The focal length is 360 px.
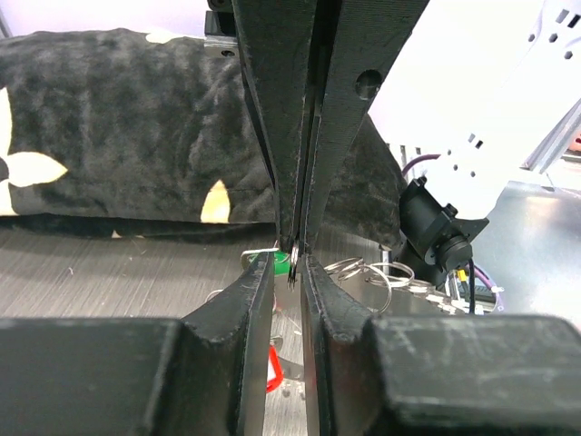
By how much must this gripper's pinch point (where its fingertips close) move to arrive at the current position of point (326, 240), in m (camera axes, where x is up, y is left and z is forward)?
(-0.013, -0.054, 0.363)

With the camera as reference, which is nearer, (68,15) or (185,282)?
(185,282)

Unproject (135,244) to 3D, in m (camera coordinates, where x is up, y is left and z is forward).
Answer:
(-0.034, 0.211, 0.484)

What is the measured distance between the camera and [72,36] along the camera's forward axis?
1.400ft

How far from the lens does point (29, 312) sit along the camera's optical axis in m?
0.407

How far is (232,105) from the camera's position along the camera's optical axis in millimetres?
383

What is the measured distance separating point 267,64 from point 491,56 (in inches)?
23.62

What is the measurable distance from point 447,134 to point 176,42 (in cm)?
49.5

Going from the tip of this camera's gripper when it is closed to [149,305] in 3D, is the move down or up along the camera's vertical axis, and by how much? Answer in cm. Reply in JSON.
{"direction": "down", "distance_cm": 8.6}

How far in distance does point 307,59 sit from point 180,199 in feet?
1.049

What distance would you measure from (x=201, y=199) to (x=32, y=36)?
0.301 meters

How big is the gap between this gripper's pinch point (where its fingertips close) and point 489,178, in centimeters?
26.1

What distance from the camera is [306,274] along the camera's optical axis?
0.379 ft

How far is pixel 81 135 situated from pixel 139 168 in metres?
0.069

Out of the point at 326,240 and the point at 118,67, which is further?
the point at 326,240

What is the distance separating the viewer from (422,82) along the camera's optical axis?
601 mm

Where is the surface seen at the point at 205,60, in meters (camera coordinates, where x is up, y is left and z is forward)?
(0.182, 0.097, 0.405)

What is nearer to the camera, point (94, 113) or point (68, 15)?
point (94, 113)

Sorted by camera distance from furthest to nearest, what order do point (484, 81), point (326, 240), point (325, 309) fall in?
point (484, 81) > point (326, 240) > point (325, 309)

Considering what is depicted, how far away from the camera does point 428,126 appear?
65.8 centimetres

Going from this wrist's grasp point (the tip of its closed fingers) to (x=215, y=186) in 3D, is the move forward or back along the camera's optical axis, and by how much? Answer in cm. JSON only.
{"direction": "forward", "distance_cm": 24.3}

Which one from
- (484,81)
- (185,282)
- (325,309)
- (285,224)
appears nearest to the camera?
(325,309)

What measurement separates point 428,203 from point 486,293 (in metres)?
0.185

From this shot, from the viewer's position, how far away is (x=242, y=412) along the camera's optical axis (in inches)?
2.80

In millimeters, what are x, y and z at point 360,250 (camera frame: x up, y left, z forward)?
(-43, -99, 503)

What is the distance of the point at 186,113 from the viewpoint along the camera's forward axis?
0.383 meters

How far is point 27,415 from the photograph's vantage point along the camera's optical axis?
0.029 metres
